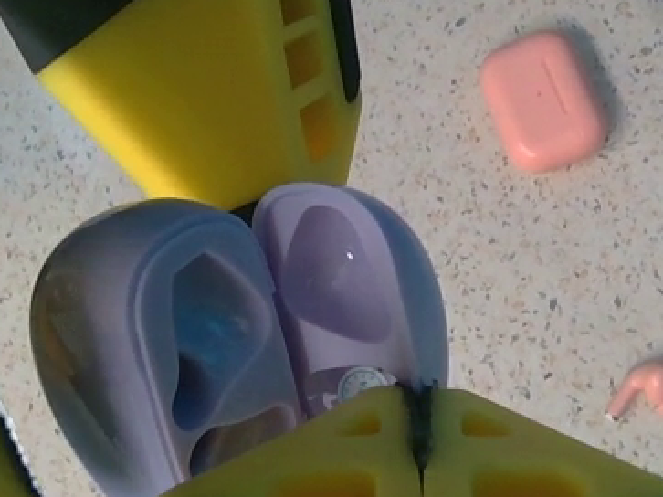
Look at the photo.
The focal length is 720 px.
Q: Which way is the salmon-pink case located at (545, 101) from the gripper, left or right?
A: right
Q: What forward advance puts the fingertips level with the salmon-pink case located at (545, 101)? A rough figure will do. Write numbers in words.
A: two hundred twelve millimetres
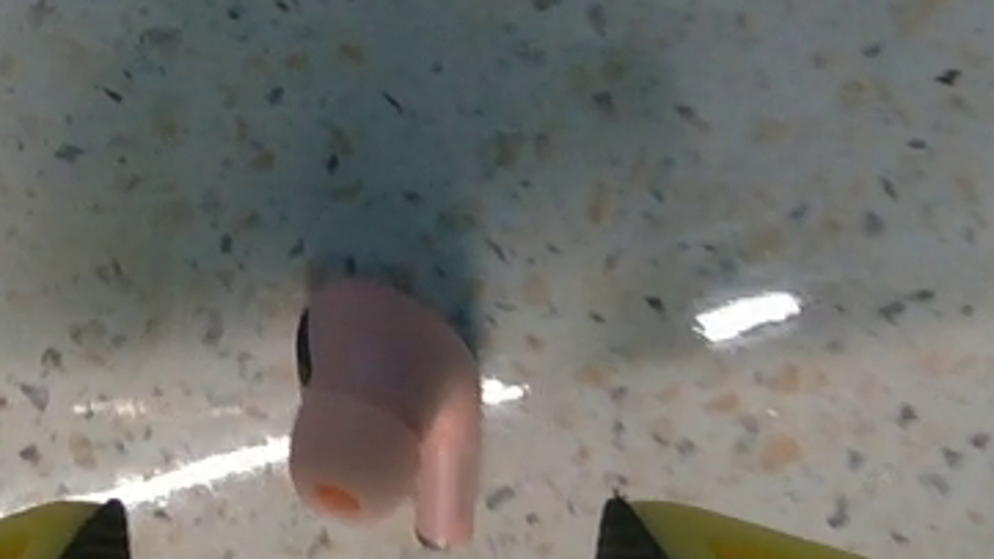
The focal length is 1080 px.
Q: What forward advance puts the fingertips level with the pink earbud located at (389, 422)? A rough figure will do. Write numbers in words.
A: eight millimetres
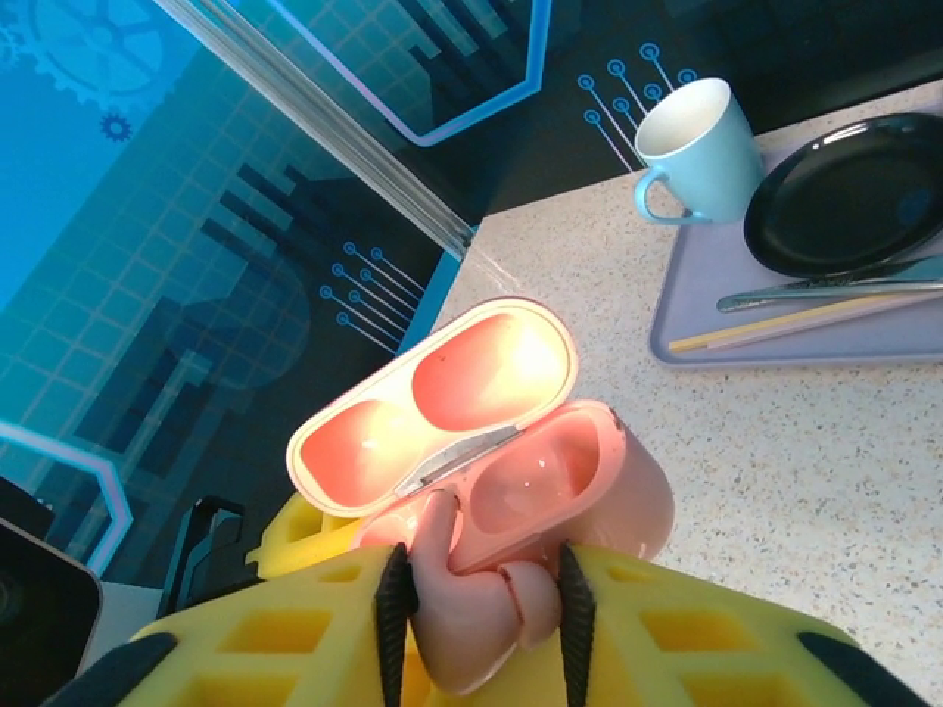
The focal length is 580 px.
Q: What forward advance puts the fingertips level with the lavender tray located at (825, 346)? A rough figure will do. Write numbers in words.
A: two hundred ninety-four millimetres
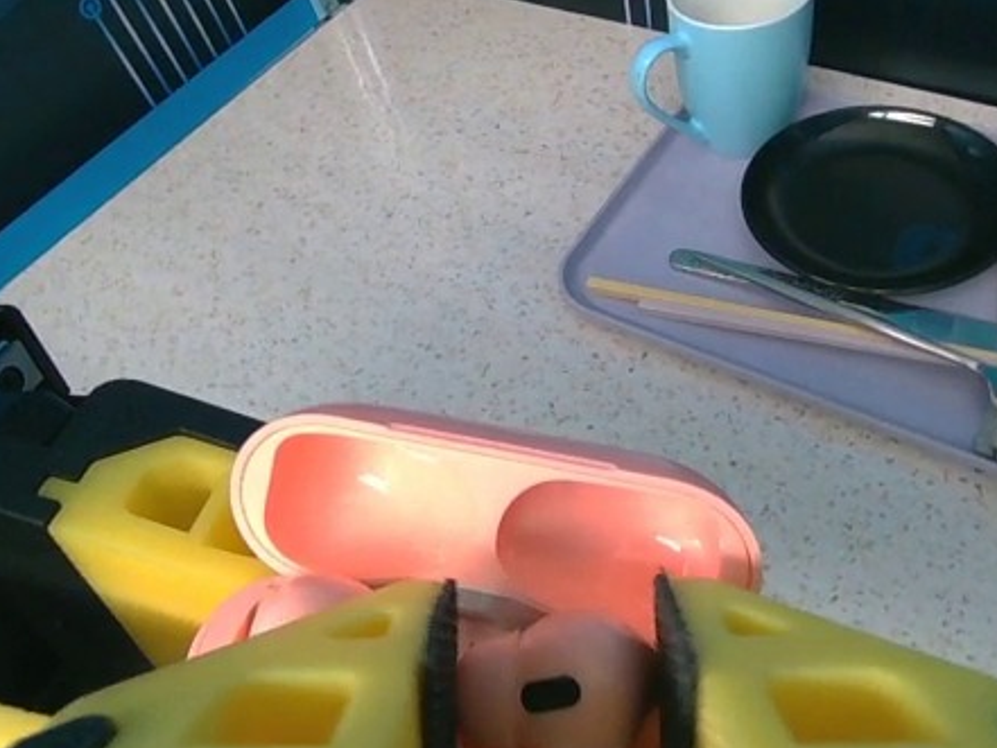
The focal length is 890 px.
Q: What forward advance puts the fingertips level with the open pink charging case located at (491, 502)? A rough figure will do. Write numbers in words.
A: ten millimetres
